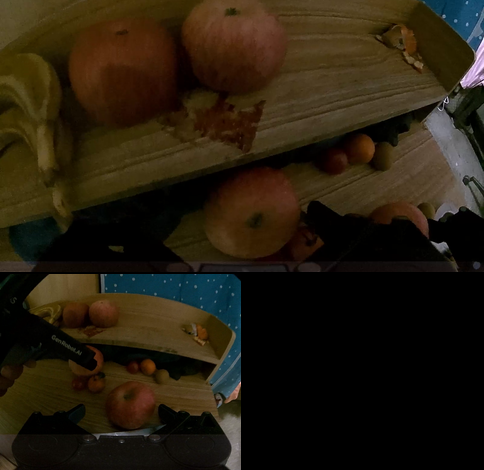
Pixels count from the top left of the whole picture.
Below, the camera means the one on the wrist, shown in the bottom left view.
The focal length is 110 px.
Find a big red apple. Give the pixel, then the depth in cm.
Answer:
(130, 405), 13.2 cm

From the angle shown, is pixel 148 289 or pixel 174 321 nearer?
pixel 148 289

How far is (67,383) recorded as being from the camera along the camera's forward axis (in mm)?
217

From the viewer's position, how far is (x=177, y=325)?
0.238 meters

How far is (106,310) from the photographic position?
0.637 feet

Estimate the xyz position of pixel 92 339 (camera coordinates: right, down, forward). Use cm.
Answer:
(-5.6, -7.4, 20.5)

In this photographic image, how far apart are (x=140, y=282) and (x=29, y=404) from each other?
37.0 cm

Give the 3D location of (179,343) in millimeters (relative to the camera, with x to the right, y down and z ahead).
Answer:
(116, -67, 196)

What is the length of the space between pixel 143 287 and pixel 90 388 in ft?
0.834

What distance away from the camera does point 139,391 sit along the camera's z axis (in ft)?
0.461

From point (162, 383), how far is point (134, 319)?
16.2cm

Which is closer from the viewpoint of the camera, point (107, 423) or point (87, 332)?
point (107, 423)

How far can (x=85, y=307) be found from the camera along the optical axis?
208 millimetres

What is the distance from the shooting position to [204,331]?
204mm

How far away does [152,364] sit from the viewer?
0.701ft

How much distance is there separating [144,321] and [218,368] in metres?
0.206

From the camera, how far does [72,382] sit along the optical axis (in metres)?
0.202

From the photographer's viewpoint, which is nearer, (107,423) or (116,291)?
(107,423)
